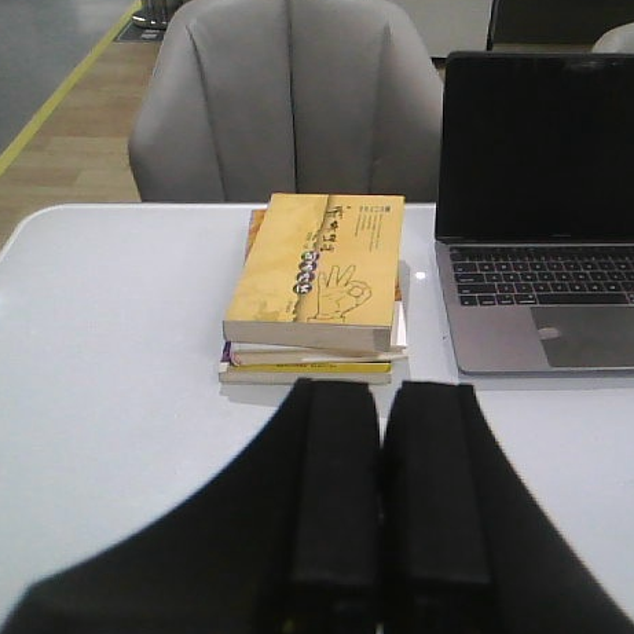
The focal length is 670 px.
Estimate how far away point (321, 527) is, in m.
0.08
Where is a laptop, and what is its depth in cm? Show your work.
Location: (578, 151)
Edge pixels: (603, 54), (608, 370)
Size in pixels = √((608 - 603)² + (370 - 54)²) = 316 px
Physical size ≈ 31.8 cm
Distance = focal length · physical size / size in pixels = 670 · 31.8 / 316 = 67.4 cm
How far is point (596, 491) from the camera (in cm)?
52.5
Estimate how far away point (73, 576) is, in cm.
6.2
